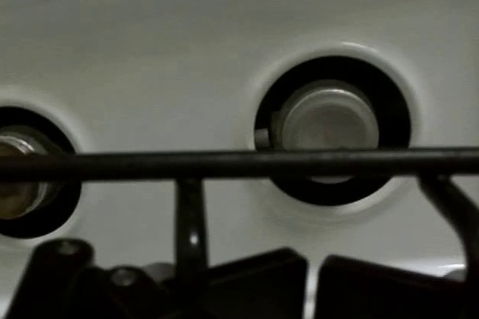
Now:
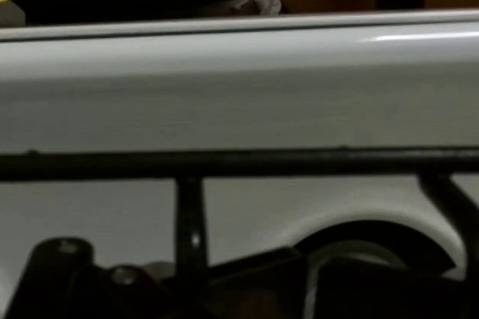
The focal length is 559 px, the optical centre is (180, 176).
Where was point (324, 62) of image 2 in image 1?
out of view
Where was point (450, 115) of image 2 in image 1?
out of view
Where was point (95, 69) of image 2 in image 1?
out of view
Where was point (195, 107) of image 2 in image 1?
out of view
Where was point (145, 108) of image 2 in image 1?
out of view
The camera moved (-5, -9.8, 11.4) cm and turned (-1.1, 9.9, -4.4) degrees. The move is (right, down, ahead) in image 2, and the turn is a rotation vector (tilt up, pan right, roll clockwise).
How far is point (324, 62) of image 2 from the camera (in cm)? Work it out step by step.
Match in image 1: out of view, so can't triangulate
Estimated depth ≈ 21.1 cm
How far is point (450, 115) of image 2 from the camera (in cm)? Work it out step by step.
Match in image 1: out of view, so can't triangulate
Estimated depth ≈ 22.8 cm
